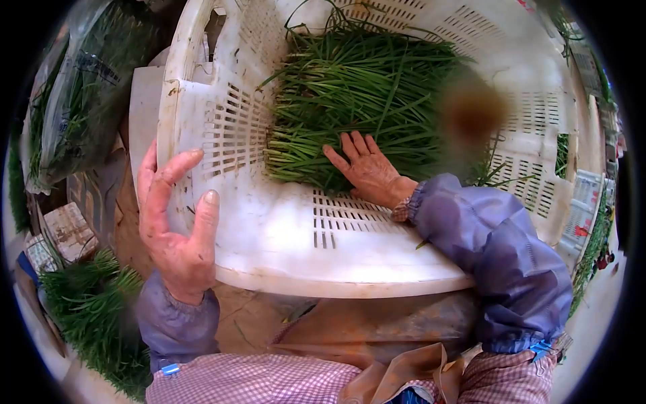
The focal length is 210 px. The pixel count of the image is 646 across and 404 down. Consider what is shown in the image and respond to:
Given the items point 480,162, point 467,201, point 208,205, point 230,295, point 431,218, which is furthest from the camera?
point 230,295

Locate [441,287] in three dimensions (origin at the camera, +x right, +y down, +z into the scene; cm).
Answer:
(13.5, 9.1, 18.2)

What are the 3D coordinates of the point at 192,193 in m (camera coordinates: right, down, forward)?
(-0.118, -0.011, 0.170)

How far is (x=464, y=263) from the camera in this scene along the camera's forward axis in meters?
0.19

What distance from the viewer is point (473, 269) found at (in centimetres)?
17.2

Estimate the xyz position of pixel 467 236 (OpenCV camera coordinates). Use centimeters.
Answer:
(15.7, 3.4, 17.3)

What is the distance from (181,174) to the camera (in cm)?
13.3

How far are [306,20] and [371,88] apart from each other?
24.2cm

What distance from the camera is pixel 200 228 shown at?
13.9cm

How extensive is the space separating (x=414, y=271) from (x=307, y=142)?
0.31 meters

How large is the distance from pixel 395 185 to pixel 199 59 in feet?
1.03

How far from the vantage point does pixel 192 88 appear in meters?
0.14

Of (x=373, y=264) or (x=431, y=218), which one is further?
(x=431, y=218)

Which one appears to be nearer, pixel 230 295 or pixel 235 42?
pixel 235 42

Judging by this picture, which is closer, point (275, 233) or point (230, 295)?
point (275, 233)

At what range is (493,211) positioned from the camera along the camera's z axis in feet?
0.55

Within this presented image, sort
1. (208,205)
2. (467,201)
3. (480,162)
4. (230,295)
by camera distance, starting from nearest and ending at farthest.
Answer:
(208,205)
(467,201)
(480,162)
(230,295)

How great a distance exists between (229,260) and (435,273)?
0.687 ft

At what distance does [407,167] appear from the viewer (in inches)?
15.68

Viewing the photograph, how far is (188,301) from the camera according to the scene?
15.4cm

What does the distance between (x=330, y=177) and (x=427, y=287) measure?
28.3cm

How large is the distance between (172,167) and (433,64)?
536mm

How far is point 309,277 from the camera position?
173 millimetres
